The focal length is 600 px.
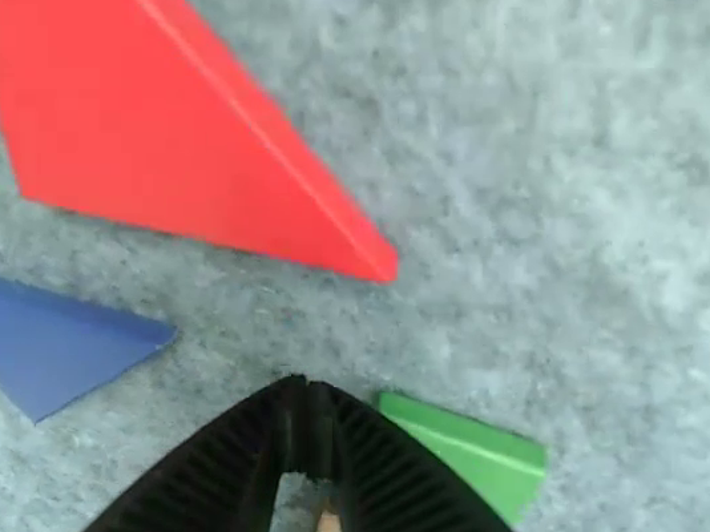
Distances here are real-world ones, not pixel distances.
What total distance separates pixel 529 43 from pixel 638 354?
0.06 meters

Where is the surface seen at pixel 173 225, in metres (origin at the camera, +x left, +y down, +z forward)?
(0.031, -0.007, 0.104)

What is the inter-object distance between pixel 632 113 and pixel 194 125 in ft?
0.21

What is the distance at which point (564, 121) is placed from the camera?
0.09m

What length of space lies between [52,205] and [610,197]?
0.10m

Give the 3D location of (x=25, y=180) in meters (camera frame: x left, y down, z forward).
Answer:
(0.059, -0.015, 0.108)

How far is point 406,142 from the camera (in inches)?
3.87

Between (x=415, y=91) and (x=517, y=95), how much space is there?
0.01 meters

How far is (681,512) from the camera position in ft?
0.40

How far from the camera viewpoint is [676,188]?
9.3cm

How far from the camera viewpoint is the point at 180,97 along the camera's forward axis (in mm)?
88

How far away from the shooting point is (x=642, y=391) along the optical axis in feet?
0.36

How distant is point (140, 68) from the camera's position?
0.09 metres

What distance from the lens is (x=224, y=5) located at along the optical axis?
0.09 m

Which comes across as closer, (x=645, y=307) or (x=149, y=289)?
(x=645, y=307)

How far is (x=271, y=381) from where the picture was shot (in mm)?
129

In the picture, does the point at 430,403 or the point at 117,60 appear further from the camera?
the point at 430,403

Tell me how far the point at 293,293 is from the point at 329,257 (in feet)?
0.07

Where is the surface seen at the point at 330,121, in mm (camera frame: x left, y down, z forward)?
(4, -24, 99)

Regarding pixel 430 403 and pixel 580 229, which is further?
pixel 430 403

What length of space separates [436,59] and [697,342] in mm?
66
